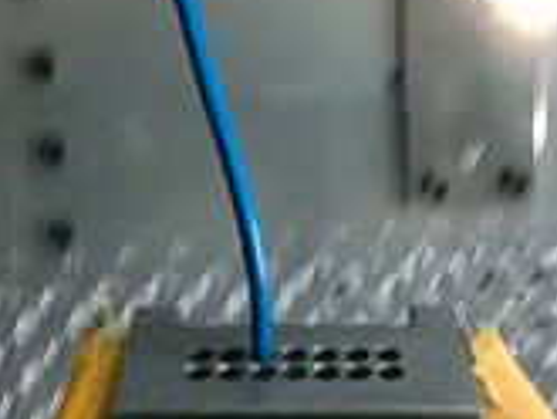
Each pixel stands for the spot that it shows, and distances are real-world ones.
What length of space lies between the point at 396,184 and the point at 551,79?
0.07 m

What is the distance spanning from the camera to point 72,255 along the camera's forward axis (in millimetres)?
380

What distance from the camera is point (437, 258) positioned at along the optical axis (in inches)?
15.44

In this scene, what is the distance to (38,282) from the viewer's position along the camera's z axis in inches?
15.04

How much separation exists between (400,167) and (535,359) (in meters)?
0.10

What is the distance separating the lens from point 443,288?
0.40m

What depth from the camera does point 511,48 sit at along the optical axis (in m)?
0.37

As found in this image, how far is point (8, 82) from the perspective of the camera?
1.191ft

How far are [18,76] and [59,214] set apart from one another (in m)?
0.05

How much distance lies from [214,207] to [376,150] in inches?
2.54

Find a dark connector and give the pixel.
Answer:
(302, 373)

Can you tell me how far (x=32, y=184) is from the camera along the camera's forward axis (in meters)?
0.37

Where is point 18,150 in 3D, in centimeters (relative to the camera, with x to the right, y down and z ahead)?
(-9.4, -2.1, 36.9)

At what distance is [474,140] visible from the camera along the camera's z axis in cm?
37.7

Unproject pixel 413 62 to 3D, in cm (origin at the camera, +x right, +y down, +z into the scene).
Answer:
(4.9, -5.3, 36.8)
